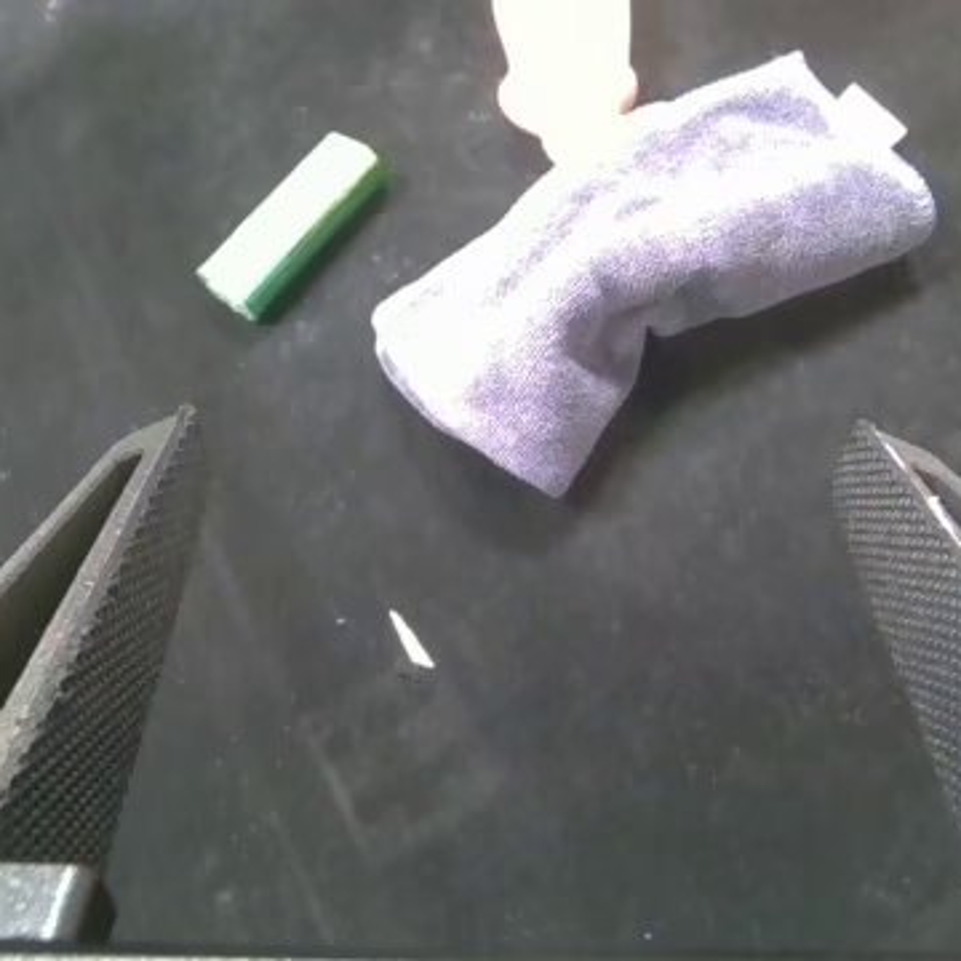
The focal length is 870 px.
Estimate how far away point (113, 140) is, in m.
0.413
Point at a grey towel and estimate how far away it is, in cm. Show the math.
Position in the image: (748, 201)
Edges: (430, 420), (854, 124)
Span in the image = sqrt((854 - 430)**2 + (420 - 124)**2) = 517 px
Physical span ~ 16.4 cm
Distance from the camera = focal length * physical span / span in the image = 870 * 16.4 / 517 = 27.6 cm
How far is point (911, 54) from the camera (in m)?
0.311
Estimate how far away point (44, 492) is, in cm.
33.5
